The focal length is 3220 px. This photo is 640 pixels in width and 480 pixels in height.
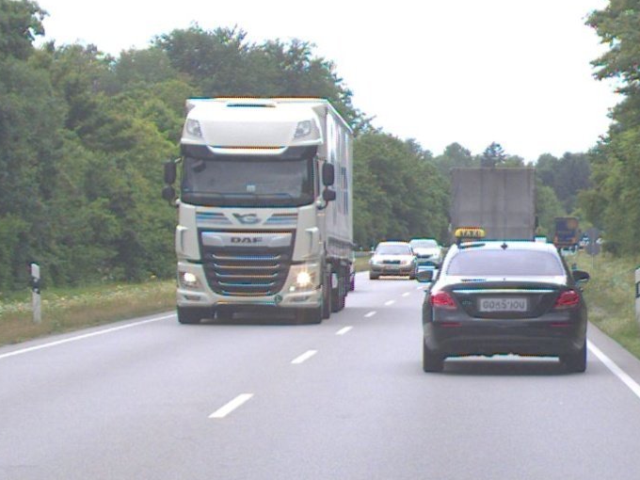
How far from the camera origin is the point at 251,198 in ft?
190

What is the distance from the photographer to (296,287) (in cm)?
5757

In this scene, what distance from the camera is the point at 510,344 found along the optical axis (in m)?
34.0

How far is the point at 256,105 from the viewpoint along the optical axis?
59658 millimetres

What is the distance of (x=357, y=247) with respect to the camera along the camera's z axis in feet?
199

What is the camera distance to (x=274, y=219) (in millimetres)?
57608

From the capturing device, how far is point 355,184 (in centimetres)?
5970
